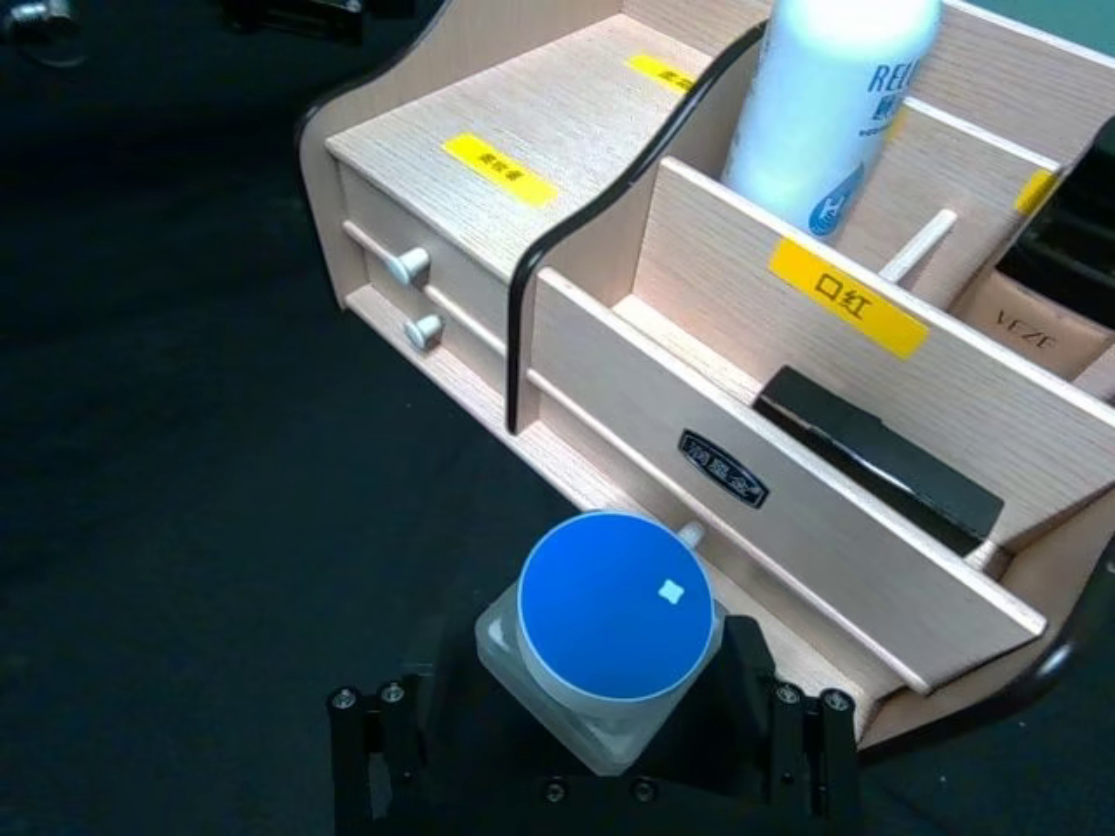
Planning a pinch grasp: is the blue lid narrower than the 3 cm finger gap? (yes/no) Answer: No
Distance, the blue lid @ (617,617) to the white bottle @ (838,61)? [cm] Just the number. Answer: 15.8
